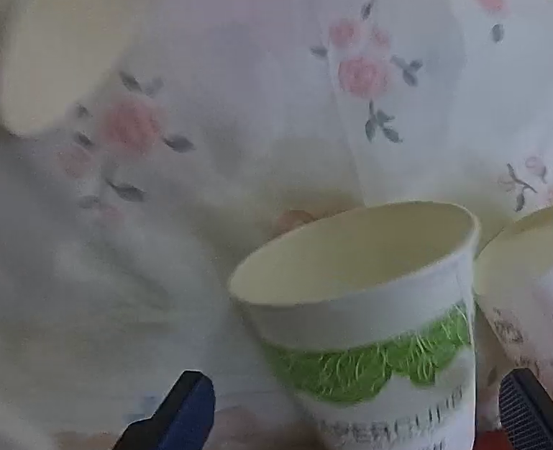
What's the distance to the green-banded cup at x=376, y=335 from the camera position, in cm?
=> 9.8
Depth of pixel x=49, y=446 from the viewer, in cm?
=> 13.8
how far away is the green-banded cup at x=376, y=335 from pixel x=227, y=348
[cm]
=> 7.3
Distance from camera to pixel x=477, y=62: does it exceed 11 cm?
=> yes
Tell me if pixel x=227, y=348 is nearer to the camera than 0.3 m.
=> yes
